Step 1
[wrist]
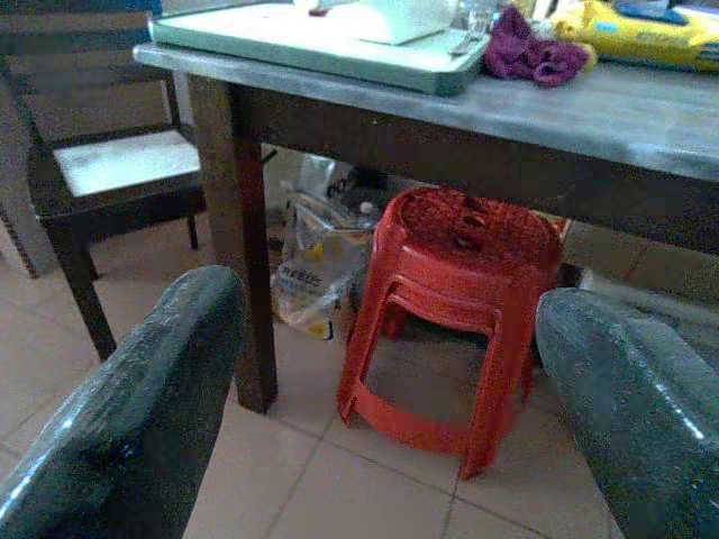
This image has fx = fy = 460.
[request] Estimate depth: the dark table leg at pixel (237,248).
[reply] Roughly 68.1 cm from the viewpoint.
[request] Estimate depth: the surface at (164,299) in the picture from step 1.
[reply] 8.2 cm, roughly.
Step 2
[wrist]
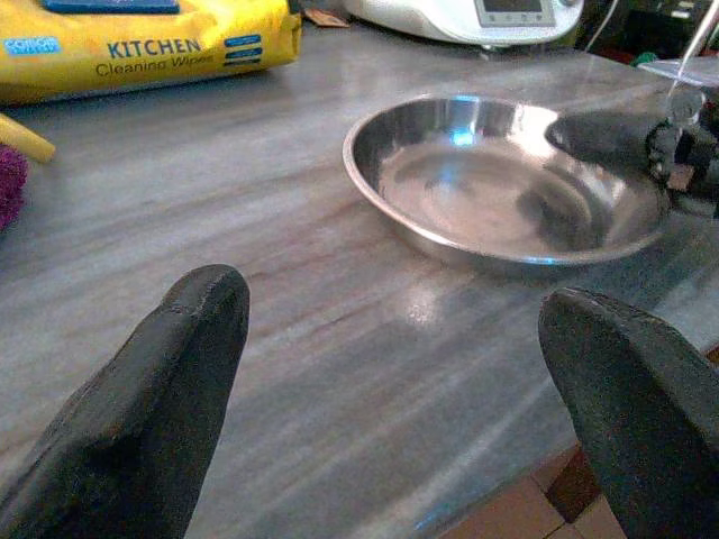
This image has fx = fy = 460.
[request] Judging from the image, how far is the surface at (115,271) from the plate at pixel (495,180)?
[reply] Around 20.1 cm, point to point.
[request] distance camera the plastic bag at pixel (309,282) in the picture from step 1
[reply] The plastic bag at pixel (309,282) in the picture from step 1 sits about 106.4 cm away.
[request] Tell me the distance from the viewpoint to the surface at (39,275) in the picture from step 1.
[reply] Roughly 121.4 cm from the viewpoint.
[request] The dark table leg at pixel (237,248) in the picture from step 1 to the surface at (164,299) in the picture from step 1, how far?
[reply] Somewhere around 62.0 cm.
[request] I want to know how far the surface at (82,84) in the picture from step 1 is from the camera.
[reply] The surface at (82,84) in the picture from step 1 sits about 97.0 cm away.
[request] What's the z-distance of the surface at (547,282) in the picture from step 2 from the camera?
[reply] It's roughly 19.6 cm from the lens.
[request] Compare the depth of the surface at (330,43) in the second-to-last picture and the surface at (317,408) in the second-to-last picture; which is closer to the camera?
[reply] Looks like the surface at (330,43) in the second-to-last picture.
